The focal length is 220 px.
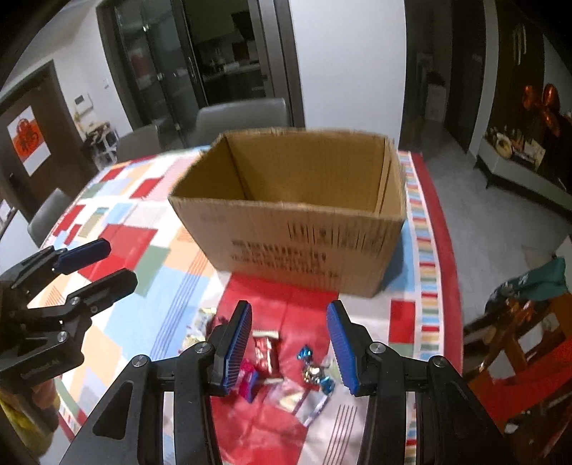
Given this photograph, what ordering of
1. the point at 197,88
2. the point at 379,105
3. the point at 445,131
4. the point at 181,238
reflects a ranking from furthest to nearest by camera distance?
the point at 445,131, the point at 197,88, the point at 379,105, the point at 181,238

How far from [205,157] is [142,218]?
31.6cm

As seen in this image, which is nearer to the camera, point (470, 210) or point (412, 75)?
point (470, 210)

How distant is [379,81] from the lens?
34.36 inches

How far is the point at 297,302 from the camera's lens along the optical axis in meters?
0.281

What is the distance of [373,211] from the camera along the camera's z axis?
1.081 ft

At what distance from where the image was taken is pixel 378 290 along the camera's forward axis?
274 mm

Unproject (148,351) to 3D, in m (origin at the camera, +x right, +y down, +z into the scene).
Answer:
(-0.208, 0.156, 0.251)

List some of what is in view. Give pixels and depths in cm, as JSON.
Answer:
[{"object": "blue-gold candy", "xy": [313, 370], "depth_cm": 21.2}, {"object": "red packet", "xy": [266, 352], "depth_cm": 22.7}]

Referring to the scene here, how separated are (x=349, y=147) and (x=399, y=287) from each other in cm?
19.8

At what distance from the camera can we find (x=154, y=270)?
0.344 meters

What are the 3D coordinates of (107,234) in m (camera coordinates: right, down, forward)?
(-0.485, -0.031, 0.440)

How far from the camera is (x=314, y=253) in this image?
0.691 ft

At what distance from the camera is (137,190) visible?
21.58 inches

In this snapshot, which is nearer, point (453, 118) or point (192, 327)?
point (192, 327)

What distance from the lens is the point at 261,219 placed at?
18.9cm

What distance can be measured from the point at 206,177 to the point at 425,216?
1.195 feet
